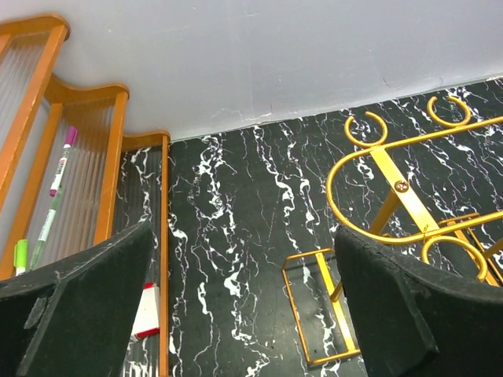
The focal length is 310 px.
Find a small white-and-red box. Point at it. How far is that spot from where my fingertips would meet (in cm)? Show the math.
Where the fingertips would meet: at (241, 229), depth ≈ 14.9 cm
Small white-and-red box: at (145, 326), depth ≈ 46.9 cm
Ahead = object depth - fingertip depth = 46.9 - 14.9 = 32.0 cm
Right of the fingertips ≈ -15.1 cm
Down from the fingertips ≈ 18.9 cm
Total distance = √(ahead² + right² + down²) = √(32.0² + (-15.1)² + 18.9²) = 40.1 cm
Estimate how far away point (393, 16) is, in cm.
58.6
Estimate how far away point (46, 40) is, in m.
0.46
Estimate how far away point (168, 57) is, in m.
0.57
